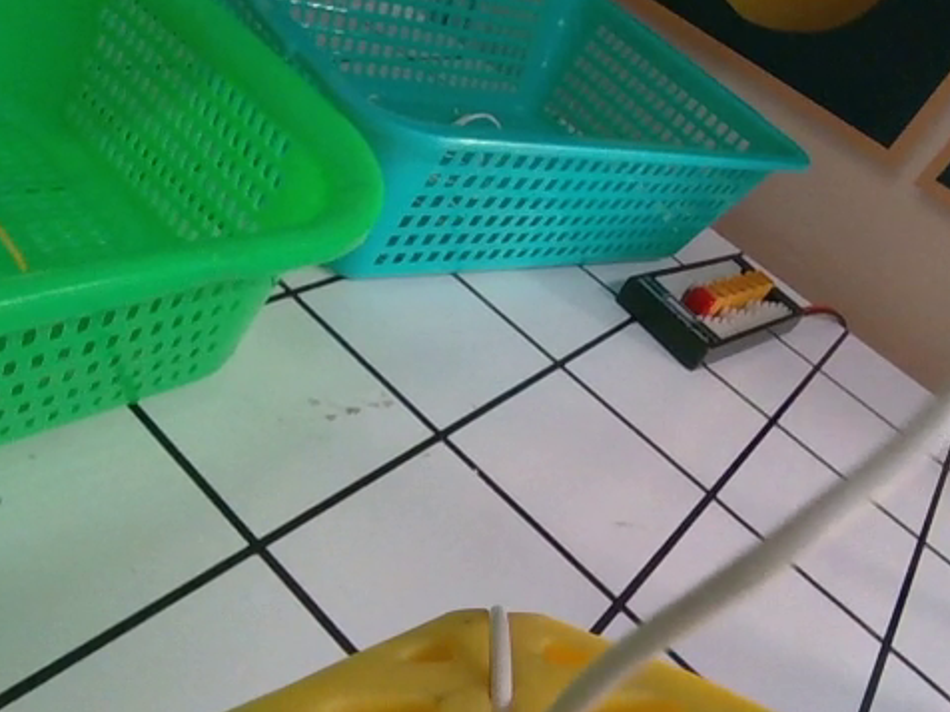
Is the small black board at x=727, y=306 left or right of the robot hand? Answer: right
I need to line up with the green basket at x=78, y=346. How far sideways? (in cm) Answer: left 11.3 cm
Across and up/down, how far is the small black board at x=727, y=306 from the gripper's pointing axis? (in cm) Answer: right 15.8 cm, down 11.5 cm
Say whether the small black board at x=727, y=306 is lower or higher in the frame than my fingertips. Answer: higher
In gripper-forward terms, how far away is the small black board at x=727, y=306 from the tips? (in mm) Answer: 401 mm
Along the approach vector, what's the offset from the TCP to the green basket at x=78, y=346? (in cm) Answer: 13.1 cm
